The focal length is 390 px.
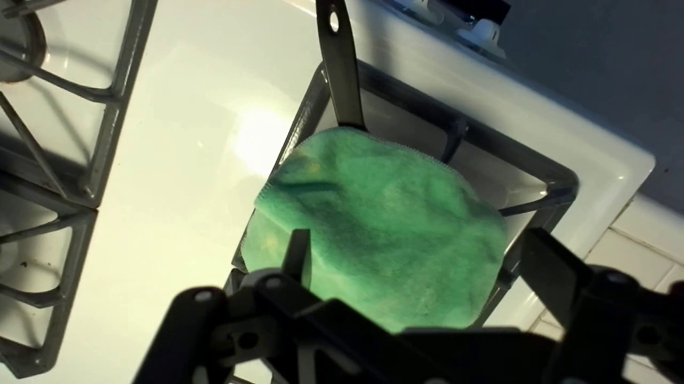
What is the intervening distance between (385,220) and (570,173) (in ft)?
0.681

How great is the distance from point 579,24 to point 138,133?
48.25 inches

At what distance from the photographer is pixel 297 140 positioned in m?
0.356

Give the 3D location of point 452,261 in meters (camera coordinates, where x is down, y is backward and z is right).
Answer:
(0.047, -0.270, 0.074)

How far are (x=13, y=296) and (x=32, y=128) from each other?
192 millimetres

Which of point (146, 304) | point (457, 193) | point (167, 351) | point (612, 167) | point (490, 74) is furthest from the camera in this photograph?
point (146, 304)

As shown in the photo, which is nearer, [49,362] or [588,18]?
[49,362]

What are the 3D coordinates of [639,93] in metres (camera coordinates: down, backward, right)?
(-0.302, -1.172, 0.880)

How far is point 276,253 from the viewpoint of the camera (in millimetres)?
280

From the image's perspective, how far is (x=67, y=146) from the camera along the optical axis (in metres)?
0.374

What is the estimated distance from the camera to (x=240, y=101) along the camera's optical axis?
351 mm

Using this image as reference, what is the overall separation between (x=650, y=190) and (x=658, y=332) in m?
0.321

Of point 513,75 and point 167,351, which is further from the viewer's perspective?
point 513,75

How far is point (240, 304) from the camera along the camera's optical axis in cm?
11.3

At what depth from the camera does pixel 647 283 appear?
388 millimetres

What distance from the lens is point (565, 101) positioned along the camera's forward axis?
0.344 meters

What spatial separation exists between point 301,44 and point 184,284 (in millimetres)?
272

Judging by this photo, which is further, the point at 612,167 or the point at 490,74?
the point at 612,167

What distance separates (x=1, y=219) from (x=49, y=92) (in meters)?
0.143

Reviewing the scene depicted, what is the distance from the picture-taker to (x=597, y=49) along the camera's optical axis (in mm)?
1139

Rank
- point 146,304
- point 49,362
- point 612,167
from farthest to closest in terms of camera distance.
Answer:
point 49,362
point 146,304
point 612,167

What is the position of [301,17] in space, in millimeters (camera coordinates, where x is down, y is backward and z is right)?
(-148, -326, -36)

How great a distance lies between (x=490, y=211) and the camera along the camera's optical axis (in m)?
0.282
